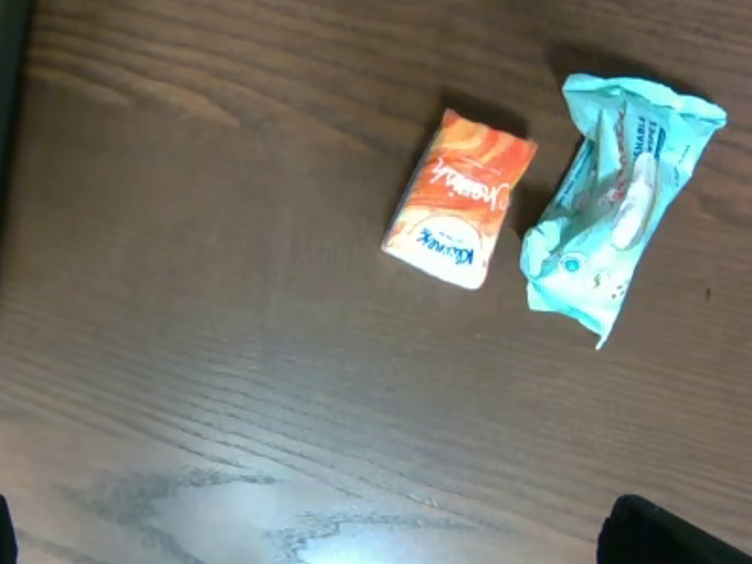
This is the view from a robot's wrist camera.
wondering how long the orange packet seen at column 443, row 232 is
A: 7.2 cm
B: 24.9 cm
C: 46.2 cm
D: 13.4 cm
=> A
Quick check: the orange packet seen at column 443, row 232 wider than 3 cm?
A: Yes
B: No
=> A
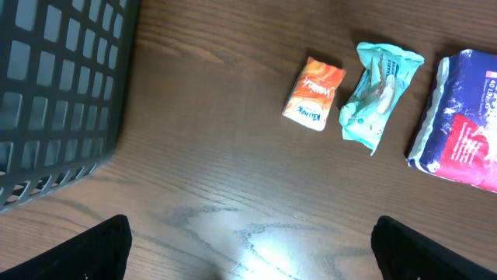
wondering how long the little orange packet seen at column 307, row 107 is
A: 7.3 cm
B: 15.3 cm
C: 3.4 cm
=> A
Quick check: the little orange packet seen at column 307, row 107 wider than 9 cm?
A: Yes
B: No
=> B
